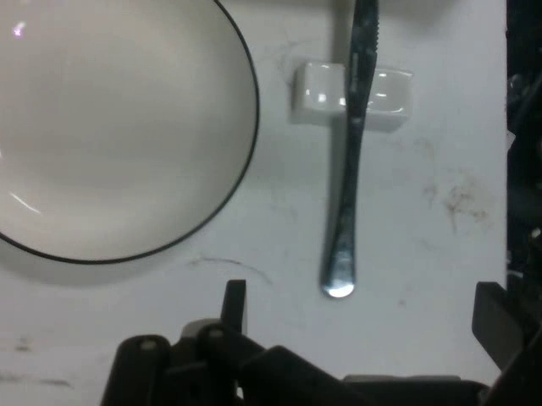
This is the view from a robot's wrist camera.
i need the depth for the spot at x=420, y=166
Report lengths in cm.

34.5 cm.

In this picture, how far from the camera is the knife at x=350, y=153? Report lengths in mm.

332 mm.

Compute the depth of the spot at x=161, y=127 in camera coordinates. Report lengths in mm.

320 mm.

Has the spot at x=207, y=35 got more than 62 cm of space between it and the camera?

Nope.

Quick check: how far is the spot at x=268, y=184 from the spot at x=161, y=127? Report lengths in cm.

7.6 cm.

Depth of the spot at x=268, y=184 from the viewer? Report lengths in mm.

330 mm.

